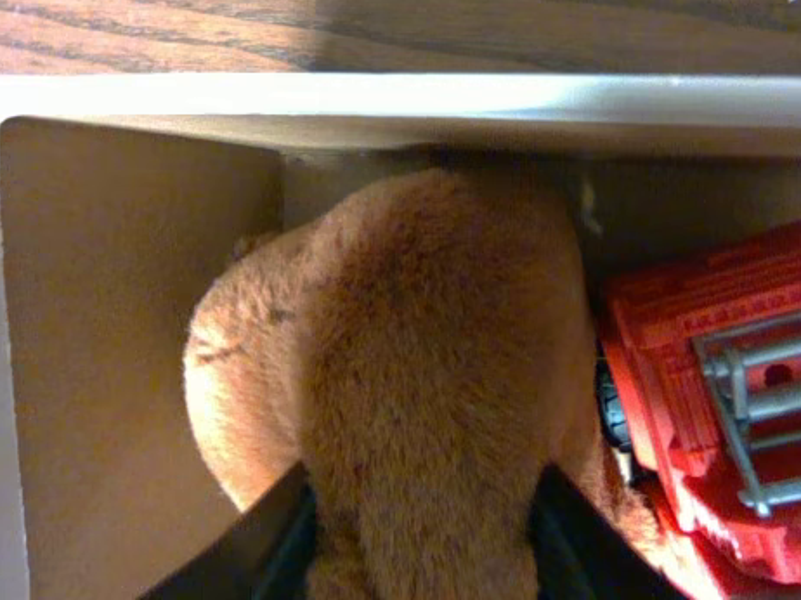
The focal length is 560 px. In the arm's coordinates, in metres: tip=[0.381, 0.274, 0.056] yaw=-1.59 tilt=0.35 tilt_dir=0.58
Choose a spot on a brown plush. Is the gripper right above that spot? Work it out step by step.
Brown plush: pixel (389, 356)
Where the gripper would land: (420, 492)
Gap right in the image ≈ -0.002 m
Gap up in the image ≈ 0.028 m
Image right, in the arm's axes = (cos(yaw), sin(yaw)) = (cos(-1.59), sin(-1.59)) = (-0.019, -1.000)
Image up, in the arm's axes = (-sin(yaw), cos(yaw)) = (1.000, -0.019)
Move = gap right * image right + gap up * image up = -0.002 * (-0.019, -1.000) + 0.028 * (1.000, -0.019) = (0.028, 0.001) m
Goal = tip + move = (0.381, 0.274) + (0.028, 0.001) = (0.409, 0.275) m
Length of the move = sqrt(0.028^2 + 0.001^2) = 0.028 m
Lined up (within 0.02 m)? 0.028 >= 0.02, so no
